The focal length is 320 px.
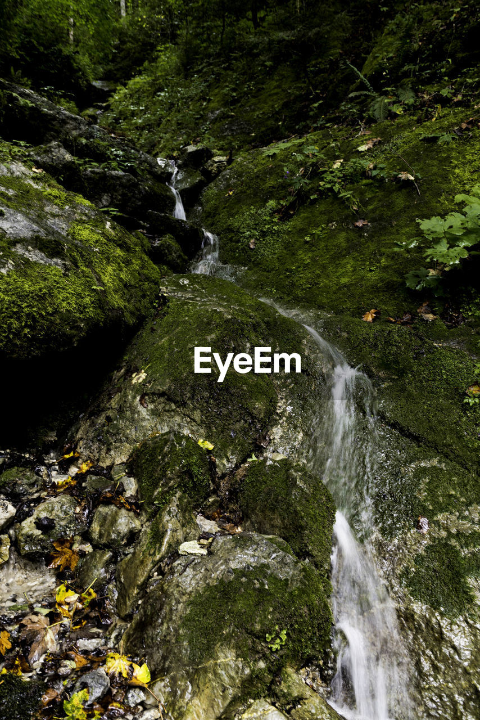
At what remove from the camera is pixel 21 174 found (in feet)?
13.6

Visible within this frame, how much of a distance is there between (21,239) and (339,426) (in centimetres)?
396

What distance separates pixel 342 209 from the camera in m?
5.82

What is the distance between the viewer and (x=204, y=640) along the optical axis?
6.77 ft

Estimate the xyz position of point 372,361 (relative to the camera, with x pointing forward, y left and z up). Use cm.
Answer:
(406, -169, -2)

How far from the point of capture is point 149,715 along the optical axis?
1846mm

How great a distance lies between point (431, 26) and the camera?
25.0ft

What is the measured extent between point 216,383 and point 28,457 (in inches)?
80.5

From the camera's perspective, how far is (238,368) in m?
3.81

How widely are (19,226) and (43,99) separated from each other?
4.72 meters

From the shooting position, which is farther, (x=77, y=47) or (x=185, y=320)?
(x=77, y=47)

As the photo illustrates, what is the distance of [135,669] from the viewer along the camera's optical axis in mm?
2027

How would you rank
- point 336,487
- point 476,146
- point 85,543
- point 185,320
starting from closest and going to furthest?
point 85,543 → point 336,487 → point 185,320 → point 476,146

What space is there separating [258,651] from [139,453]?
6.26 ft

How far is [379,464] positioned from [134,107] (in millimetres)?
15224

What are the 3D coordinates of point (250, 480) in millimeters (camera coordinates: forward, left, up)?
(3172, -109, -1188)

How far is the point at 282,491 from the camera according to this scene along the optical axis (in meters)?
3.01

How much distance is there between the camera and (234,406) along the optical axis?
11.7 ft

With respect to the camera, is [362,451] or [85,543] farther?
[362,451]

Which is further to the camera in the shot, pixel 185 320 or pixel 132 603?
pixel 185 320

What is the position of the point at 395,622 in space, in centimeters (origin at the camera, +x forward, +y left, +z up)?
(250, -121, -204)

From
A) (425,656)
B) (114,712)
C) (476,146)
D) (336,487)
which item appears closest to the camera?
(114,712)

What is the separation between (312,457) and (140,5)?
24.1 metres
